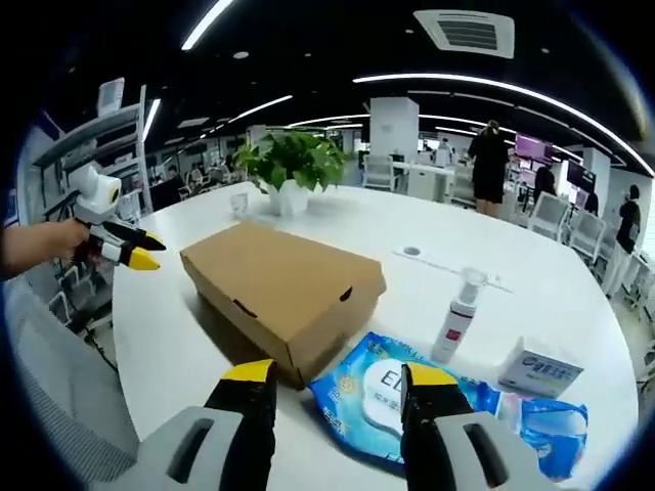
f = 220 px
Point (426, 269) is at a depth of 42 cm.
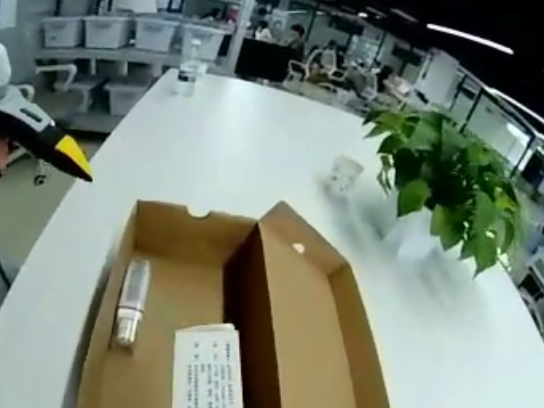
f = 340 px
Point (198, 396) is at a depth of 11 cm.
